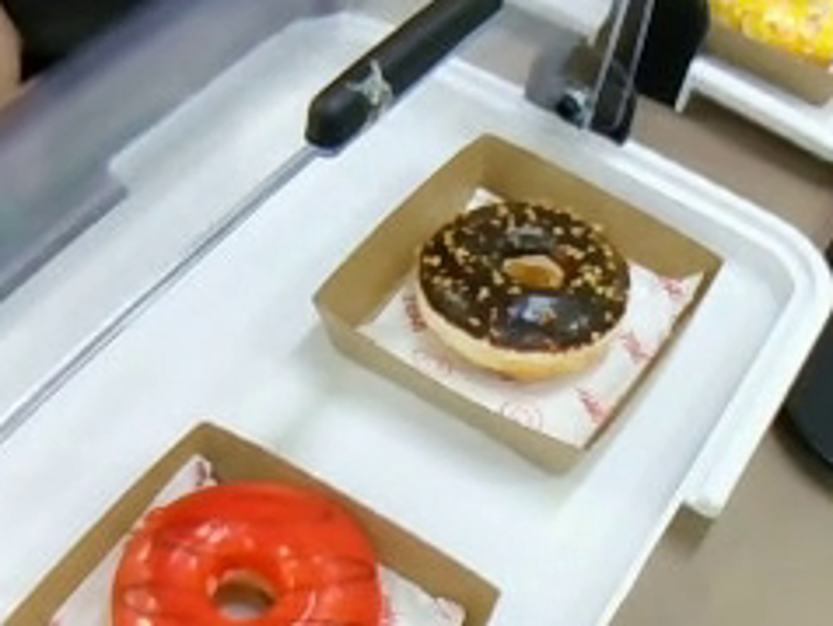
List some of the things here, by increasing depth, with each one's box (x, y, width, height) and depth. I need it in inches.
1. cardboard box tray: [315, 136, 406, 336], 20.6 in
2. chocolate donut: [416, 203, 214, 175], 21.0 in

